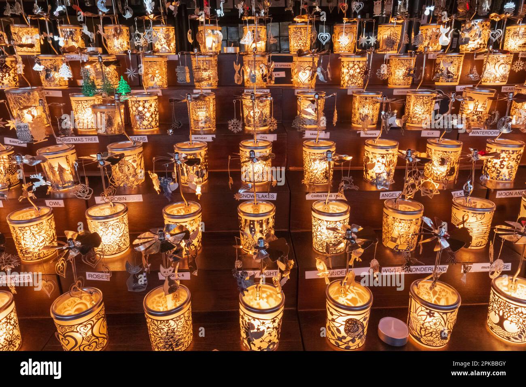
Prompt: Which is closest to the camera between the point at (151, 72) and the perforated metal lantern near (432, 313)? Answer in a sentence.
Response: In this photo, of the point at (151, 72) and the perforated metal lantern near (432, 313), the one closer to the camera is the perforated metal lantern near (432, 313).

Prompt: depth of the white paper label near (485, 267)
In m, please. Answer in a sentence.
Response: In this image, the depth of the white paper label near (485, 267) is roughly 0.653 m.

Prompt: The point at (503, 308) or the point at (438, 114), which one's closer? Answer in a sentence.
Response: Between the point at (438, 114) and the point at (503, 308), the one that comes first in depth is the point at (503, 308).

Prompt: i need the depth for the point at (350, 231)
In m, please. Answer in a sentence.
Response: The point at (350, 231) is at a depth of 0.569 m.

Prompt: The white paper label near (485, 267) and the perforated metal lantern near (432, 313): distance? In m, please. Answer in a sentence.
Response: The white paper label near (485, 267) and the perforated metal lantern near (432, 313) sit about 0.134 m from each other.

